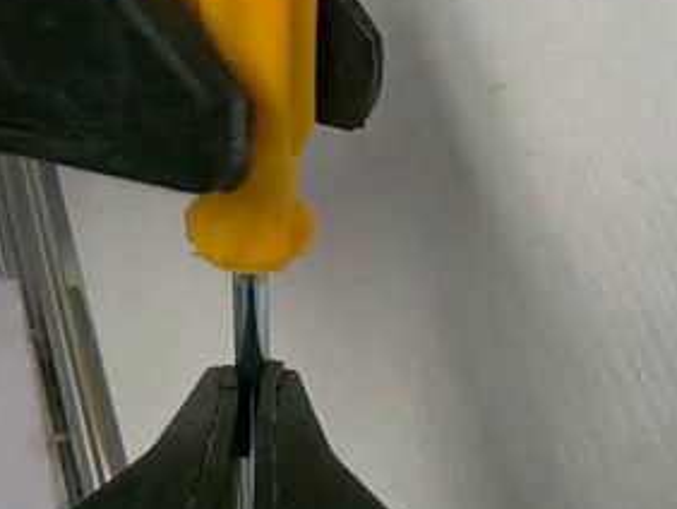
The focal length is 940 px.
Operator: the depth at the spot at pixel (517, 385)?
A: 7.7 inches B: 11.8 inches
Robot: B
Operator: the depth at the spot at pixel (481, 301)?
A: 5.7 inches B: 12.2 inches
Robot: B
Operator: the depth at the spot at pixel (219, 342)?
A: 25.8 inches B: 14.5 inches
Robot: B
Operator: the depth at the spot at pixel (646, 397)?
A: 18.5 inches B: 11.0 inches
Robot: B
